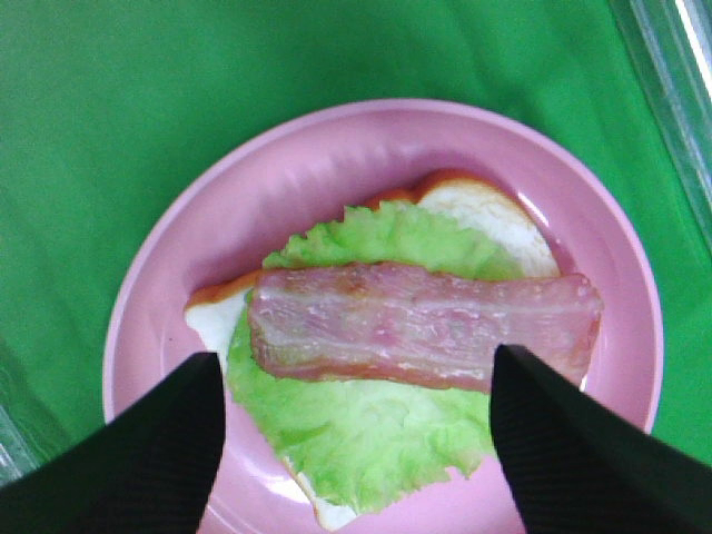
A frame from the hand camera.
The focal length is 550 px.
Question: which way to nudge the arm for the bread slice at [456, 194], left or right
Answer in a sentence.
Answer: For alignment with the bread slice at [456, 194], the direction of travel is right.

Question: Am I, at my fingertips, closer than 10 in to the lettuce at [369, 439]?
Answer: Yes.

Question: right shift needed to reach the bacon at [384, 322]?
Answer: Yes.

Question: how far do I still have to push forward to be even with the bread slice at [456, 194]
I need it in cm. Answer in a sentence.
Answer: In the pointing direction, the distance still to close between the jaws and the bread slice at [456, 194] is 9.4 cm.

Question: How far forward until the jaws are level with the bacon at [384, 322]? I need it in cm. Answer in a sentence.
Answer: Moving straight along its axis, the tool tip reaches the level of the bacon at [384, 322] after 7.3 cm.

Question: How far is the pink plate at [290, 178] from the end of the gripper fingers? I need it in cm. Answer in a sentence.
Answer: Distance from the claw tips to the pink plate at [290, 178] is estimated at 10.8 cm.

